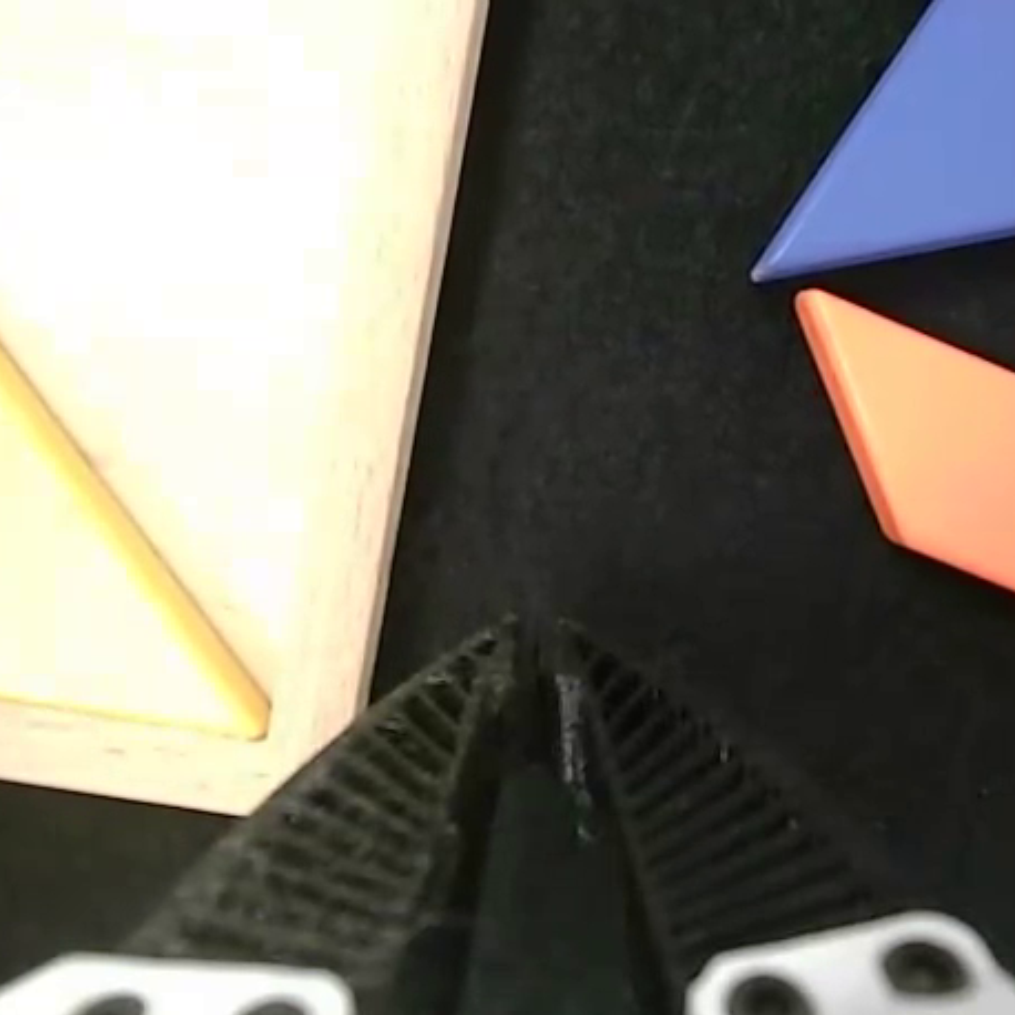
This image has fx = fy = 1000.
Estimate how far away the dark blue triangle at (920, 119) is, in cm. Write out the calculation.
True size ~ 2.6 cm
Edges: (906, 41), (943, 246)
Size in the image = sqrt((943 - 906)**2 + (246 - 41)**2) = 208 px
Distance = focal length * true size / size in the image = 1000 * 2.6 / 208 = 12.5 cm
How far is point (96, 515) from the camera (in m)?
0.130
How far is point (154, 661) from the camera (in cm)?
13.1
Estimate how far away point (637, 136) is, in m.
0.136
